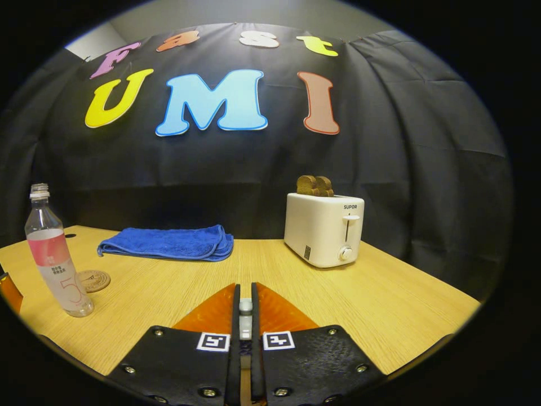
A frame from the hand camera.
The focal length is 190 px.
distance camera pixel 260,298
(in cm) ~11.2 centimeters
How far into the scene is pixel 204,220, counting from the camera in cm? ~50.3 centimeters
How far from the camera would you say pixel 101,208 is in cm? ~40.2 centimeters
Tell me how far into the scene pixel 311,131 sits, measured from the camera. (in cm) ~54.3 centimeters
